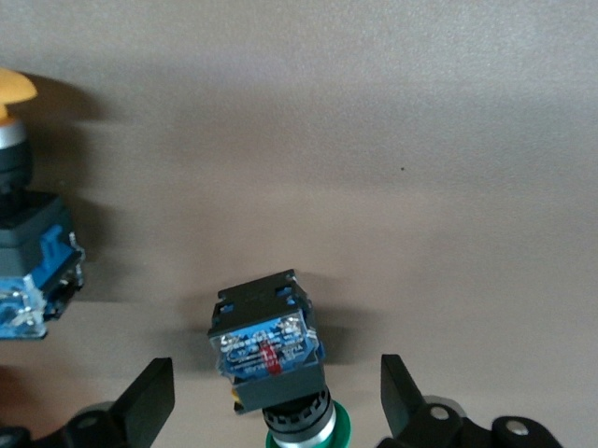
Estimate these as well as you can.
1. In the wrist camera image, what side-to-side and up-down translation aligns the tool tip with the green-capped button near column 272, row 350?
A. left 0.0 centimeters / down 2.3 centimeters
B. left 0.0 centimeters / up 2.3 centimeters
B.
